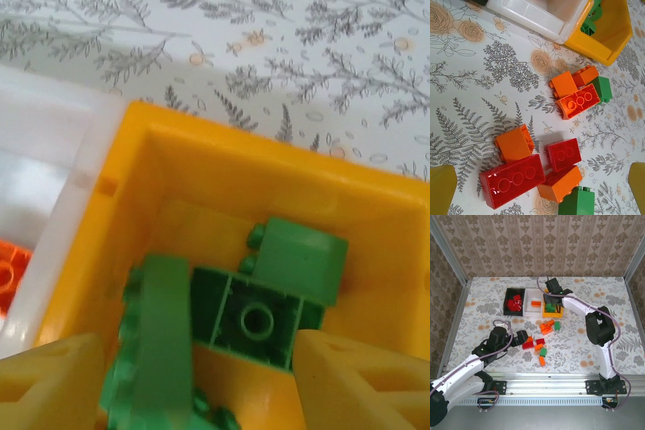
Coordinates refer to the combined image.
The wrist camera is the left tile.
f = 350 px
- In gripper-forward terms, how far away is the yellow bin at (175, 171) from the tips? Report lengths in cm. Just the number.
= 8.0
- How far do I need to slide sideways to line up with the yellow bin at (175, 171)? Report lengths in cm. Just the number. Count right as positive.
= -0.9
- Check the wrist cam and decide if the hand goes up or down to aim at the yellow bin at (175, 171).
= up
